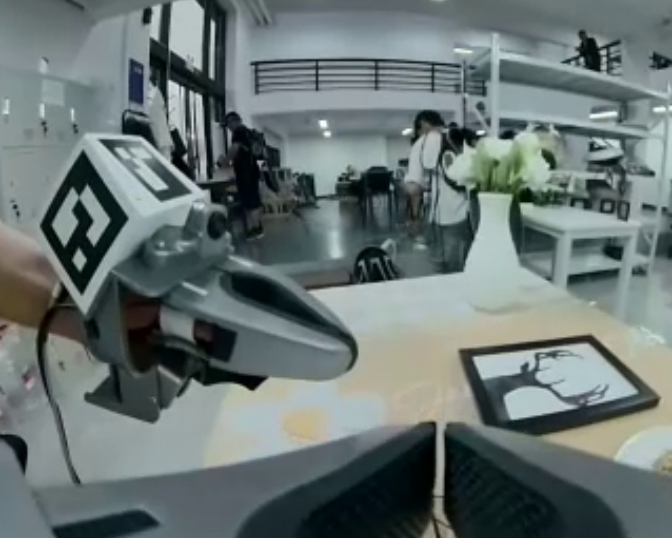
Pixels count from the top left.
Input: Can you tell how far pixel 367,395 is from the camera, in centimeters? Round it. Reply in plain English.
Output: I'd estimate 36 cm.
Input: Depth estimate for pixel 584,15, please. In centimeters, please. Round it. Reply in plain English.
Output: The depth is 194 cm.
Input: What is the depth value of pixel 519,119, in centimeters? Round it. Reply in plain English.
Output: It's roughly 189 cm from the lens.
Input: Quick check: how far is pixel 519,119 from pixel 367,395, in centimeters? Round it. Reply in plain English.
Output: They're about 233 cm apart.
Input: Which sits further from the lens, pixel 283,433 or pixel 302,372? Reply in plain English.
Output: Farther: pixel 283,433
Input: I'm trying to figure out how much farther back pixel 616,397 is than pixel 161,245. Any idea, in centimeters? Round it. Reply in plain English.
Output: Pixel 616,397 sits 6 cm further back.
